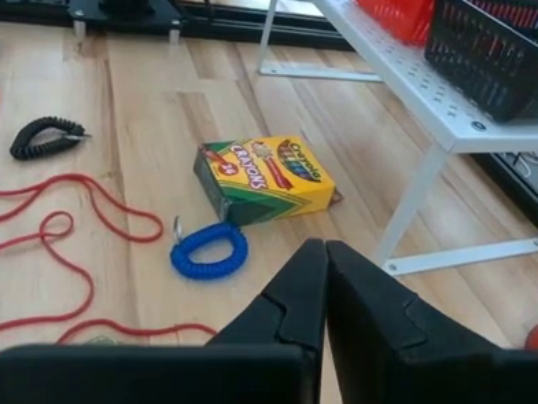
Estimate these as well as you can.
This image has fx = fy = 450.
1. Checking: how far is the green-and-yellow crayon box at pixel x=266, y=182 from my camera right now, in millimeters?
The green-and-yellow crayon box at pixel x=266, y=182 is at a depth of 353 mm.
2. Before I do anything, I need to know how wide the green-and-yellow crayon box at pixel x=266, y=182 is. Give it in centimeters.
The true width of the green-and-yellow crayon box at pixel x=266, y=182 is 10.3 cm.
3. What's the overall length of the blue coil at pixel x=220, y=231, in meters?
The actual length of the blue coil at pixel x=220, y=231 is close to 0.054 m.
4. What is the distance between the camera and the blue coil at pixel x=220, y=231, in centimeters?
The distance between the lens and the blue coil at pixel x=220, y=231 is 32.7 cm.
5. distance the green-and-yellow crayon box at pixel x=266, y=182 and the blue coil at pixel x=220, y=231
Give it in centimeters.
The real-world distance between the green-and-yellow crayon box at pixel x=266, y=182 and the blue coil at pixel x=220, y=231 is approximately 5.5 cm.
